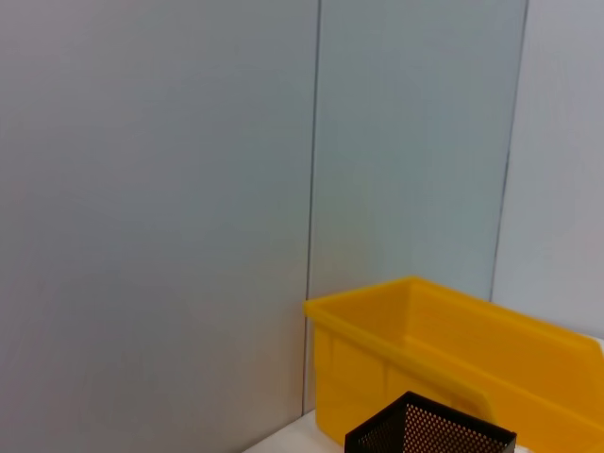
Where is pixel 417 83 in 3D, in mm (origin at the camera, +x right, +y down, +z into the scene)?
(122, -147, 580)

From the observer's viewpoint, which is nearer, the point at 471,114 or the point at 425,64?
the point at 425,64

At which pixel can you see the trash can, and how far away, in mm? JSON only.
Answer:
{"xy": [453, 362], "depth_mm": 534}

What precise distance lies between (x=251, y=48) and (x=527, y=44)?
473 mm

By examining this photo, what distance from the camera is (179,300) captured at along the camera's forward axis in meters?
0.406

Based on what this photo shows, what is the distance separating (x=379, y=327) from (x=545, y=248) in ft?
1.143

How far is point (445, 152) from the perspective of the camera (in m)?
0.648

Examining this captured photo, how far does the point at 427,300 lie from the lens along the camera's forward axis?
1.816 ft

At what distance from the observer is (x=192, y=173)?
39.9 cm

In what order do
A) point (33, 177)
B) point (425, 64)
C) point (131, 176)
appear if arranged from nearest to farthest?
1. point (33, 177)
2. point (131, 176)
3. point (425, 64)

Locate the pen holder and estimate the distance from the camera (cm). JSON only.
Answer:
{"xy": [430, 434], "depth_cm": 36.8}

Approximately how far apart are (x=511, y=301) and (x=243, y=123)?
0.546m

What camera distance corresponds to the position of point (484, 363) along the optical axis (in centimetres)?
51.2

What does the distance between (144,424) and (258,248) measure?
0.493 feet

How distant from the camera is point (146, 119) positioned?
1.219 ft

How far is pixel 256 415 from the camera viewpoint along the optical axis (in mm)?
485

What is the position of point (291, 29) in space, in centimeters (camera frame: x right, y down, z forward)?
(-0.4, -15.4, 44.4)

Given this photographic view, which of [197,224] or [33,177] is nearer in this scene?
[33,177]

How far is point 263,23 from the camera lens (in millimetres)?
425
